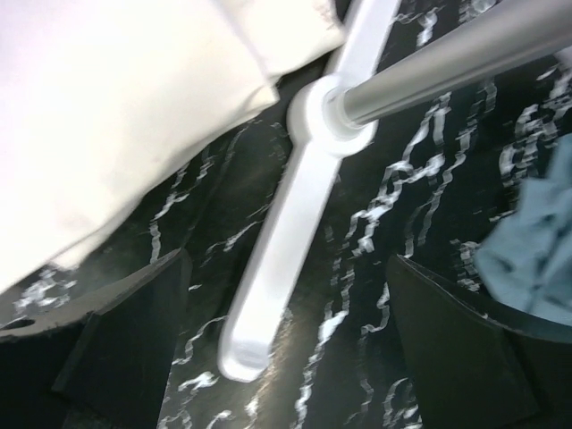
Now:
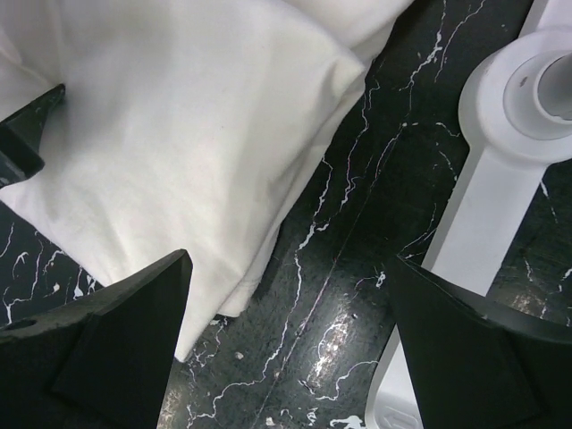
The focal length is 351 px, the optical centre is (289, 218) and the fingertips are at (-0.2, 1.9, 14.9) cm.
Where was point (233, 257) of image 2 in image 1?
[104, 207]
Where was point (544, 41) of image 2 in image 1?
[341, 79]
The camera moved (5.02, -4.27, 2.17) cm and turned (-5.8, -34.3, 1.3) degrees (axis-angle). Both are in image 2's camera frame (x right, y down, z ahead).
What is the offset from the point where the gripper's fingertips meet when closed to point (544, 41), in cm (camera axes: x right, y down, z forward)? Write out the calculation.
Same point in image 1: (341, 79)
Lens distortion: small
With the camera's turn undone = (341, 79) rotated by (5.8, 34.3, -1.3) degrees = (620, -29)
Parallax in x = 620 - 544 = 76 px
Pixels from centre = 620 - 289 = 331 px
Depth = (focal length × move right - pixels from centre × move ahead) / parallax = (351 × 5.02 - 331 × 2.17) / 76 = (1762.02 - 718.27) / 76 = 1043.75 / 76 = 13.7 cm
Right of the camera ≈ 10.1 cm
Down from the camera ≈ -7.0 cm
From the fingertips = (right, down, depth) - fingertips = (10.1, -7.0, 13.7) - (-0.2, 1.9, 14.9) = (10.3, -8.9, -1.2) cm
Between the fingers? no
